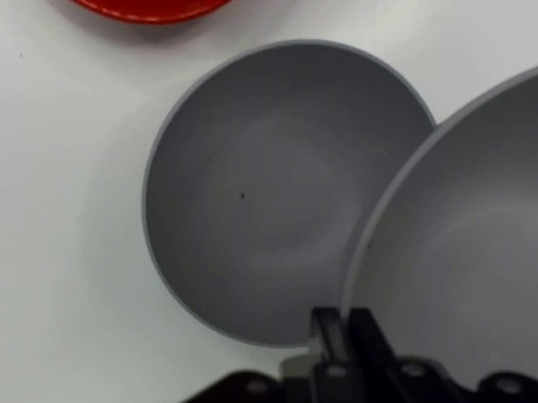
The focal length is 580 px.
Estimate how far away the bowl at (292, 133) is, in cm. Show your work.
Actual size ≈ 17.0 cm
Edges: (196, 316), (342, 44)
Size in pixels = √((342 - 196)² + (316 - 44)²) = 309 px
Depth = focal length × actual size / size in pixels = 580 × 17.0 / 309 = 31.9 cm
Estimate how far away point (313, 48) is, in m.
0.30
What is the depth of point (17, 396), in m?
0.42
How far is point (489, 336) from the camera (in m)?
0.24
